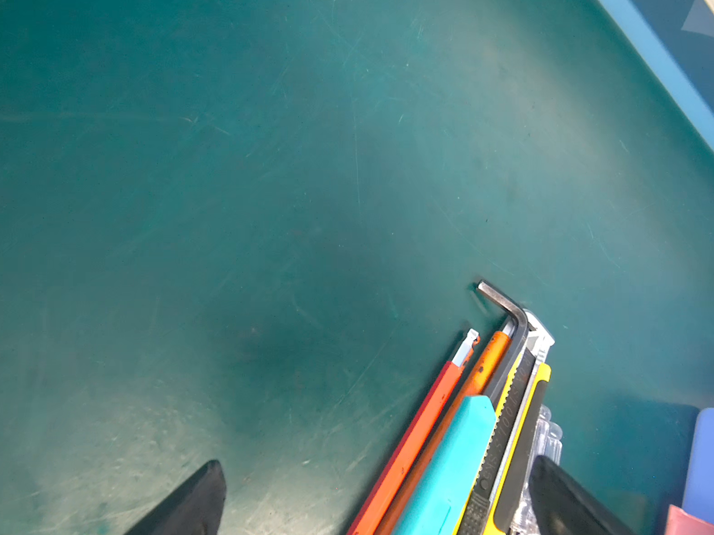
(1) If the left and right halves of the photo were swapped, would the hex key @ (507, 307) end up in the left half?
Solution: Yes
(2) With columns numbered from the right edge, is the column shift that would bring the yellow knife @ (511, 421) to the centre positive or negative?
Solution: Positive
